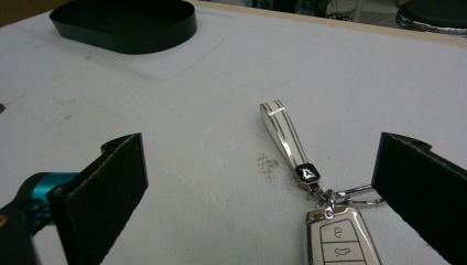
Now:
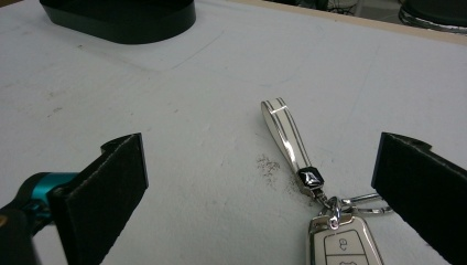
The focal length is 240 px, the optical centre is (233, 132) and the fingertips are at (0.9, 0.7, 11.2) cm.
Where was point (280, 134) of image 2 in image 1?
[278, 134]
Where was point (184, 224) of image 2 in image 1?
[189, 219]
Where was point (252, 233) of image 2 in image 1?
[253, 226]
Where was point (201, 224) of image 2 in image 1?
[205, 219]
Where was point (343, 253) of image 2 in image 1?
[337, 240]
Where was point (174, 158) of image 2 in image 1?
[179, 159]
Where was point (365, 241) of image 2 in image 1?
[358, 229]
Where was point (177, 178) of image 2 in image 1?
[182, 177]
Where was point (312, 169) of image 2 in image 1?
[309, 165]
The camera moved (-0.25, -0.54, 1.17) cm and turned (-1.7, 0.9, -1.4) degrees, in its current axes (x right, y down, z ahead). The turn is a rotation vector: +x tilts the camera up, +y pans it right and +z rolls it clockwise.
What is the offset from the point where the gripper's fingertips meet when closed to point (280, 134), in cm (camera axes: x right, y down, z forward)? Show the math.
Match in image 1: (278, 134)
Lens distortion: small
With the camera's turn undone = (278, 134) rotated by (1.7, -0.9, 1.4) degrees = (274, 128)
Disparity in x = 274 − 280 = -6 px, too small to triangulate
Estimated depth ≈ 19.3 cm
Right of the camera = (x − centre x) × depth ÷ focal length = (280 − 233) × 19.3 ÷ 240 = 3.8 cm
Down from the camera = (y − centre y) × depth ÷ focal length = (134 − 132) × 19.3 ÷ 240 = 0.2 cm
From the fingertips = (right, down, depth) − fingertips = (3.8, 0.2, 19.3) − (0.9, 0.7, 11.2) = (2.9, -0.5, 8.1) cm
Between the fingers? no
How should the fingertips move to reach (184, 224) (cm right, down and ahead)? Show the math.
Match in image 1: (189, 219)
Lens distortion: small
With the camera's turn undone = (189, 219) rotated by (1.7, -0.9, 1.4) degrees = (184, 210)
Disparity in y = 210 − 224 = -14 px
Pixels from centre = 210 − 132 = 78 px
Depth = (focal length × move down − pixels from centre × move ahead) ÷ disparity = (240 × (-0.54) − 78 × 1.17) ÷ (-14) = (-129.6 − 91.26) ÷ (-14) = -220.86 ÷ (-14) = 15.8 cm
Right of the camera = (x − centre x) × depth ÷ focal length = (184 − 233) × 15.8 ÷ 240 = -3.2 cm
Down from the camera = (y − centre y) × depth ÷ focal length = (224 − 132) × 15.8 ÷ 240 = 6.1 cm
From the fingertips = (right, down, depth) − fingertips = (-3.2, 6.1, 15.8) − (0.9, 0.7, 11.2) = (-4.1, 5.4, 4.6) cm
Between the fingers? no
